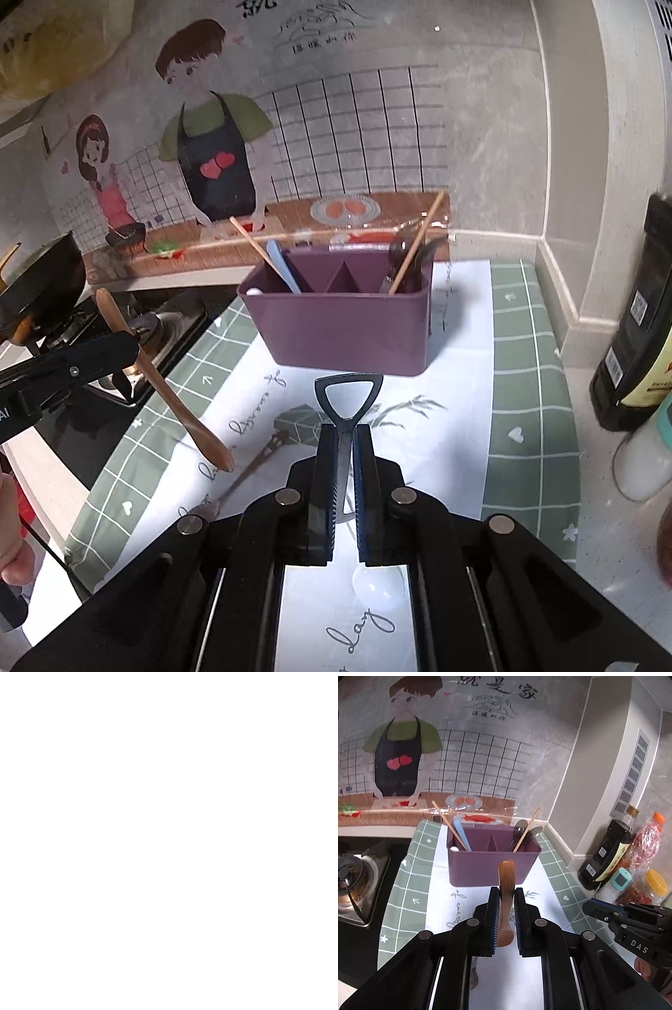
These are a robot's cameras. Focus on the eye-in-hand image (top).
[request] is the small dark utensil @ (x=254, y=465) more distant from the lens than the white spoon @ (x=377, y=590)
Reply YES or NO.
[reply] YES
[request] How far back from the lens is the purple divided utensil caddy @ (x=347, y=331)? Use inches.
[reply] It's about 12.0 in away.
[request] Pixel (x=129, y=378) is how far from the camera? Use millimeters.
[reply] 410 mm or so.
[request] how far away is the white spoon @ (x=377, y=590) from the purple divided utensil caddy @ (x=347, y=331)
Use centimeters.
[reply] ~22.8 cm
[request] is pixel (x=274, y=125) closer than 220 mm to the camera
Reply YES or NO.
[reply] NO
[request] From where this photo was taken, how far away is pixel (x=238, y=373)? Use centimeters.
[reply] Roughly 37.7 cm from the viewpoint.
